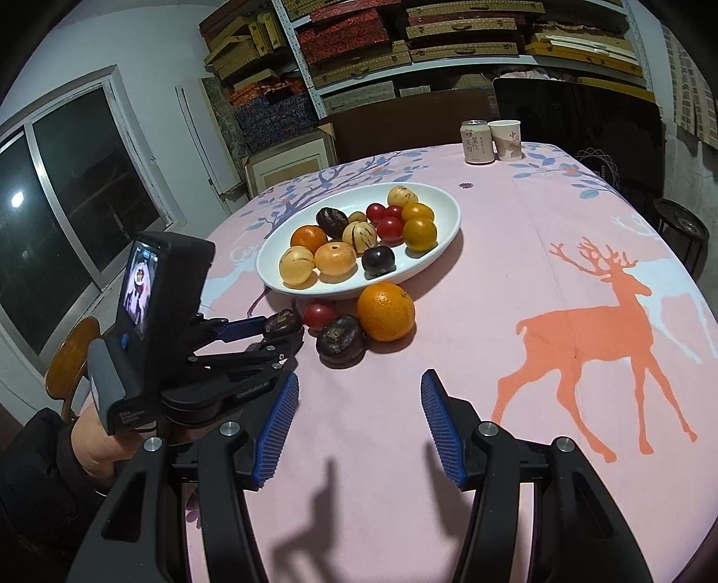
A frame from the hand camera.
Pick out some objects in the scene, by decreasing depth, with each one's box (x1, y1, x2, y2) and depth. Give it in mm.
wooden chair: [323, 88, 494, 163], 1093 mm
beverage can: [460, 120, 495, 164], 444 mm
paper cup: [488, 120, 522, 161], 416 mm
red cherry tomato: [365, 203, 386, 225], 347 mm
orange fruit: [290, 225, 328, 255], 312 mm
white oval plate: [256, 183, 461, 299], 310 mm
red cherry tomato: [377, 217, 403, 244], 306 mm
orange fruit: [401, 203, 434, 223], 302 mm
red cherry tomato: [303, 302, 337, 331], 246 mm
orange fruit: [357, 283, 415, 342], 204 mm

